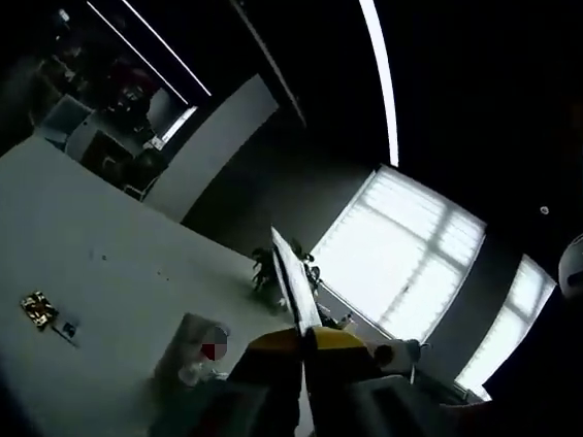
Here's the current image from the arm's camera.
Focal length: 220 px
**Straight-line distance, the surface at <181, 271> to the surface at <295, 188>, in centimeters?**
Roughly 259.6 centimeters in a straight line.

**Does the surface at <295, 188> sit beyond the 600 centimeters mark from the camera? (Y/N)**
N.

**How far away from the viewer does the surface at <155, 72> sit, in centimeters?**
Around 353.9 centimeters.

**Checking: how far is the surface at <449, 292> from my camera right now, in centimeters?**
That's 186.5 centimeters.

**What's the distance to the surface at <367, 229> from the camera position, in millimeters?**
Close to 2605 millimeters.

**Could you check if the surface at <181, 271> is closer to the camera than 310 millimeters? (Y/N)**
N.

